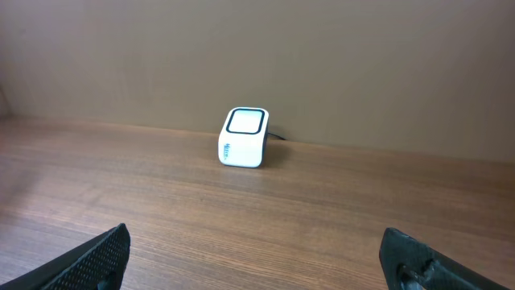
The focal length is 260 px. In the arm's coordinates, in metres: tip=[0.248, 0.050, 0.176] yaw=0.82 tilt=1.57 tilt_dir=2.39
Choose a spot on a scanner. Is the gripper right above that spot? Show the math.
Scanner: at (243, 137)
Spot straight below the gripper: below the picture
Offset right in the picture ≈ -0.028 m
Offset up in the picture ≈ 0.401 m
Picture right, in the arm's axes = (cos(yaw), sin(yaw)) = (cos(0.82), sin(0.82)) = (0.682, 0.731)
Picture up, in the arm's axes = (-sin(yaw), cos(yaw)) = (-0.731, 0.682)
Move = offset right × picture right + offset up × picture up = -0.028 × (0.682, 0.731) + 0.401 × (-0.731, 0.682) = (-0.312, 0.253) m
Target = tip + move = (0.248, 0.050) + (-0.312, 0.253) = (-0.064, 0.303) m
Length of the move = √((-0.312)² + 0.253²) = 0.402 m
Lined up (within 0.02 m)? 0.402 ≥ 0.02, so no
